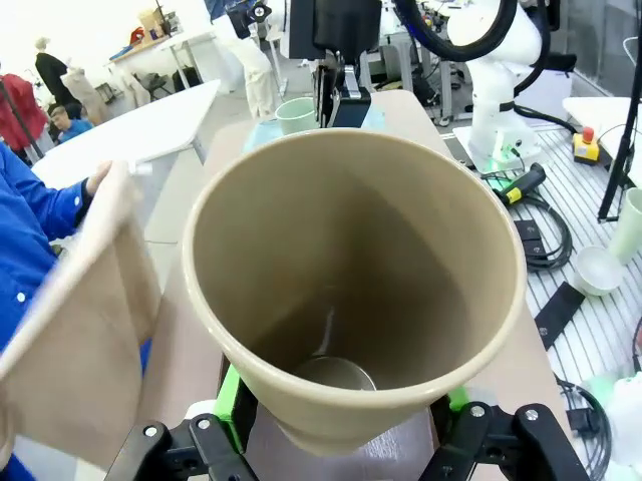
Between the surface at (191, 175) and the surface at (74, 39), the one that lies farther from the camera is the surface at (74, 39).
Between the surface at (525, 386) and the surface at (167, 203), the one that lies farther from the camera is the surface at (167, 203).
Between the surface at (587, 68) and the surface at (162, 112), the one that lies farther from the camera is the surface at (587, 68).
